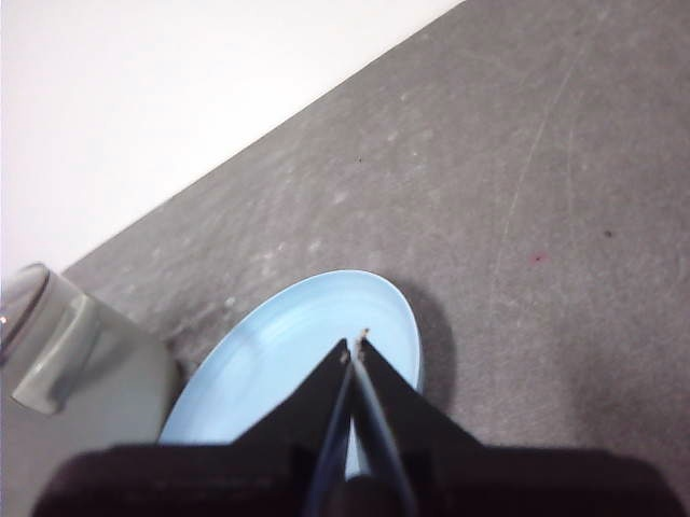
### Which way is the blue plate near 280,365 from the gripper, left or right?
Left.

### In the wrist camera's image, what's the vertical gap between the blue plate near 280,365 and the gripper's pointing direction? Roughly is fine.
0.13 m down.

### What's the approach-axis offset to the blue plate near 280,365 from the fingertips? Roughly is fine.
About 0.18 m.

